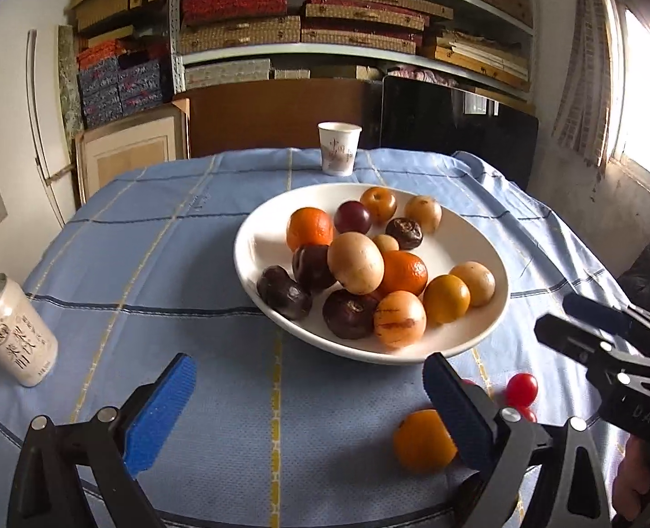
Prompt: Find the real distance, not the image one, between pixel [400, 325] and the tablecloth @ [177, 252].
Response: 24.1 cm

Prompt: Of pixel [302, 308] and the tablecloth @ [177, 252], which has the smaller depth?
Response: pixel [302, 308]

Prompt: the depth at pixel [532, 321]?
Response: 22.3 cm

